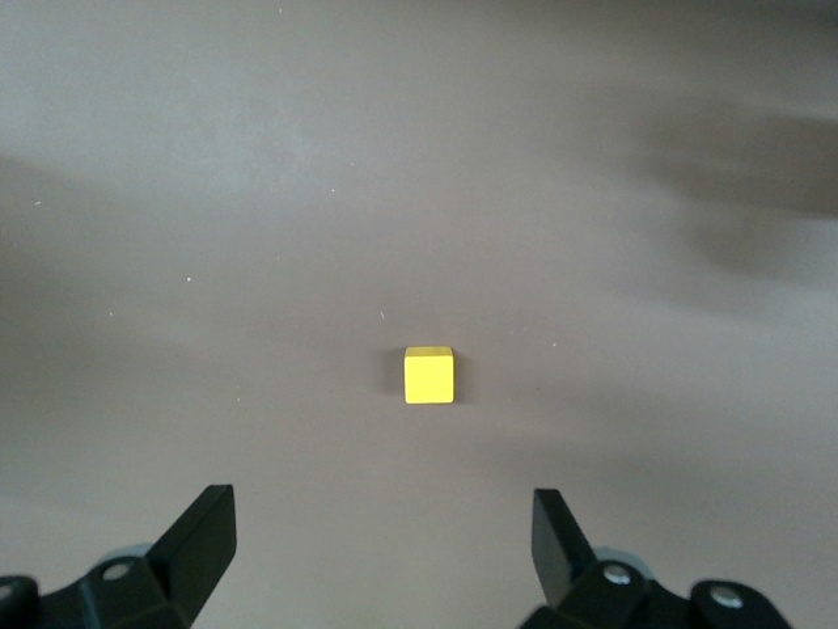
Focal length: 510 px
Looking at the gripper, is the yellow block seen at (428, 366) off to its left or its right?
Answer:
From what I can see, right.
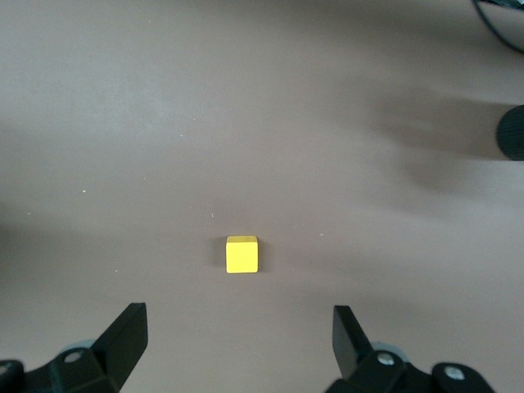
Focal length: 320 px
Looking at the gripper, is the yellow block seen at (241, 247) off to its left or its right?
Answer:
From what I can see, left.
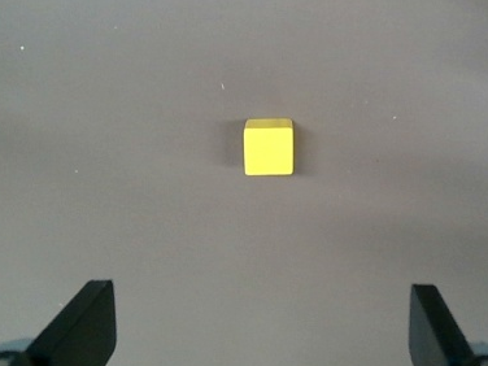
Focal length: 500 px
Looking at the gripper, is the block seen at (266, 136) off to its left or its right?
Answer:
From what I can see, left.
